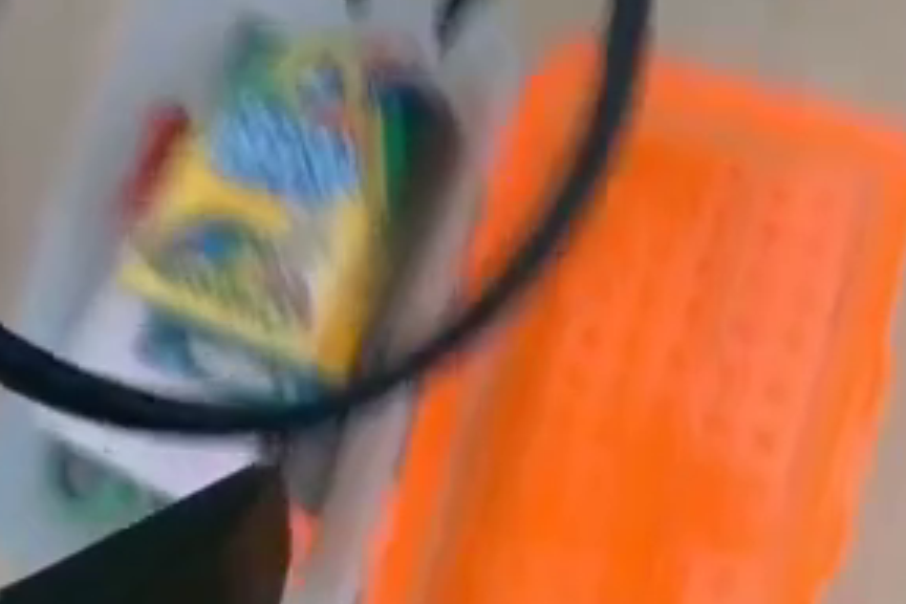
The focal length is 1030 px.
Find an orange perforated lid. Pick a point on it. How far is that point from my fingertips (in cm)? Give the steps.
Where the fingertips would meet: at (654, 513), depth: about 10.9 cm
Orange perforated lid: at (624, 511), depth: about 35.9 cm
Ahead = object depth - fingertip depth = 35.9 - 10.9 = 25.0 cm
Right of the fingertips: about 1.4 cm
Down from the fingertips: about 4.2 cm
Straight-line distance = sqrt(ahead^2 + right^2 + down^2) = sqrt(25.0^2 + 1.4^2 + 4.2^2) = 25.4 cm
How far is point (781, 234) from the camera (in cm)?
37.0
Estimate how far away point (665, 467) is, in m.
0.361
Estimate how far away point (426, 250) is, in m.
0.369
